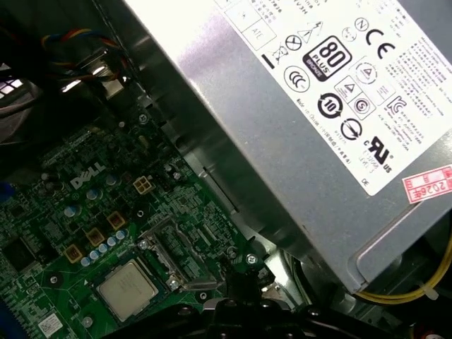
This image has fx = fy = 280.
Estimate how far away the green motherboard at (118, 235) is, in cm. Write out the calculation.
True size ~ 15.9 cm
Endpoints: (15, 316), (195, 175)
Apparent size = sqrt((195 - 15)**2 + (316 - 175)**2) = 229 px
Distance = focal length * true size / apparent size = 280 * 15.9 / 229 = 19.4 cm
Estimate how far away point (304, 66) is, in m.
0.074
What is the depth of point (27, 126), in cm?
14.4
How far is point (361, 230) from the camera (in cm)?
7.1
